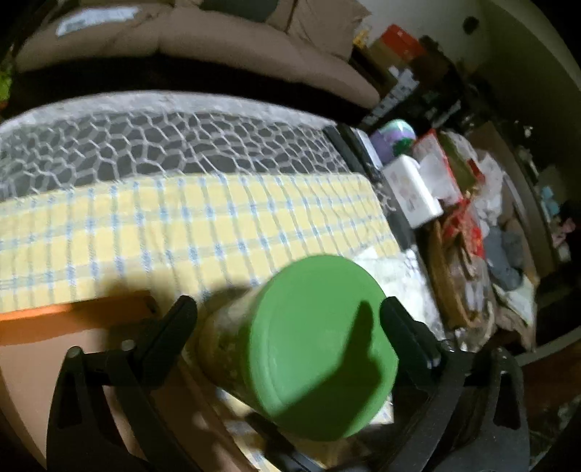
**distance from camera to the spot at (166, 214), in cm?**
21.6 centimetres or so.

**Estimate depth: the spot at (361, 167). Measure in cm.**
Approximately 47.5 centimetres.

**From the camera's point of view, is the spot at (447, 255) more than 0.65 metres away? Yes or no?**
no

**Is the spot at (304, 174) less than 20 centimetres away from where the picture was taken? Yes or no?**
no

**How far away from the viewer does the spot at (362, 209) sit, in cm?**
Its depth is about 41.1 centimetres.

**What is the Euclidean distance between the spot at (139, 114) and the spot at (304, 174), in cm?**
I'd say 28.6 centimetres.

